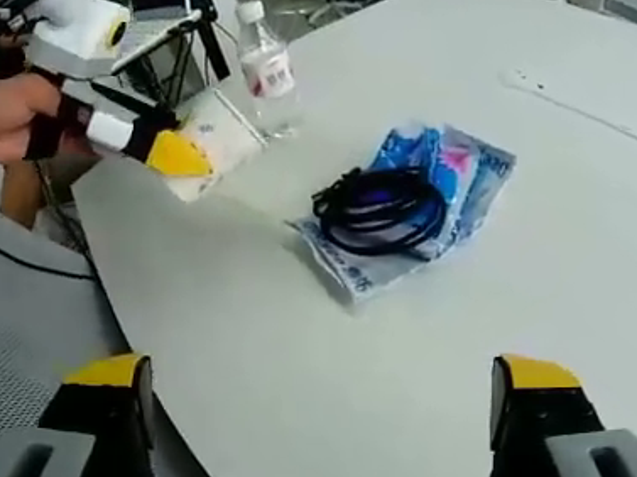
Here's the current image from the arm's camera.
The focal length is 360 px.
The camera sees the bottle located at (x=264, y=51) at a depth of 378 mm.
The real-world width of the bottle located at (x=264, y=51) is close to 53 mm.
